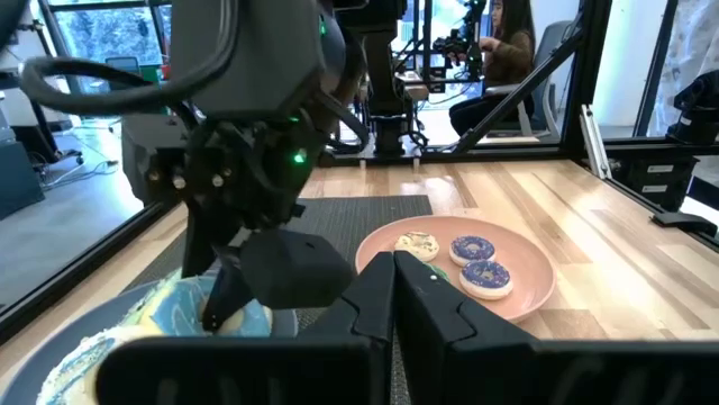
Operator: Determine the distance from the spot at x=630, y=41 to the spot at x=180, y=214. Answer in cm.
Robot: 344.6 centimetres
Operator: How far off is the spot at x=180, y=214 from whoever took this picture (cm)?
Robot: 53.2 centimetres
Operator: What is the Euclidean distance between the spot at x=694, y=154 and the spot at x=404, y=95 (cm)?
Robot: 57.0 centimetres
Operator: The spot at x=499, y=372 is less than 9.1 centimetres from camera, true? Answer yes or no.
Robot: Yes
